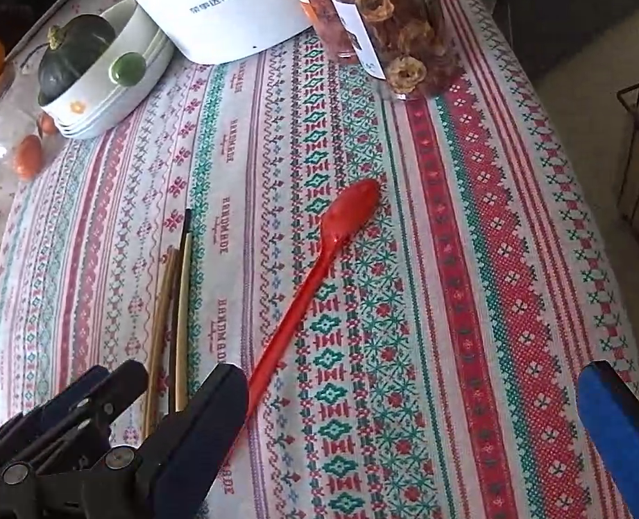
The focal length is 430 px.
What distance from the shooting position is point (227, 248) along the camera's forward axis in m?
0.263

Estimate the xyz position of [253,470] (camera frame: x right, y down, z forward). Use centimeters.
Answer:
(-3.8, 10.6, 19.9)

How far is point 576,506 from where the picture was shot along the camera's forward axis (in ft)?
0.407

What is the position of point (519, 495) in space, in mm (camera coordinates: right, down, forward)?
(74, 96, 138)

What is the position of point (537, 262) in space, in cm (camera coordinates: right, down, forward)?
(9.7, 0.2, 17.5)

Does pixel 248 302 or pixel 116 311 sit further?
pixel 116 311

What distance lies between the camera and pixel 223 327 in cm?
24.0

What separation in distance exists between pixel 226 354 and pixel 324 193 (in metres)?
0.107

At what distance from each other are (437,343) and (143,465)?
0.463ft

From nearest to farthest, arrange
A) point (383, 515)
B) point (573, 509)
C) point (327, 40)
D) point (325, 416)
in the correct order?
point (573, 509)
point (383, 515)
point (325, 416)
point (327, 40)

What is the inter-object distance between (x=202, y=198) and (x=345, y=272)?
0.423 feet

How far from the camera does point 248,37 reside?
0.991ft

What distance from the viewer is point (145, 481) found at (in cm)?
7.0

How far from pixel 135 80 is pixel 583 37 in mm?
637

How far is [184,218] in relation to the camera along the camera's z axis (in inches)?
11.39

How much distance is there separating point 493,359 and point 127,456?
0.484 feet

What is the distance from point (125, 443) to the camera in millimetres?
240

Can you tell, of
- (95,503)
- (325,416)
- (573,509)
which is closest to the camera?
(95,503)

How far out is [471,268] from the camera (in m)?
0.189

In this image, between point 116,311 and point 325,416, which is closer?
point 325,416

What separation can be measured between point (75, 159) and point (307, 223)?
33.0 centimetres

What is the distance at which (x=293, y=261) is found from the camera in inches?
9.35

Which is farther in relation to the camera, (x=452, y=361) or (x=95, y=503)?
(x=452, y=361)
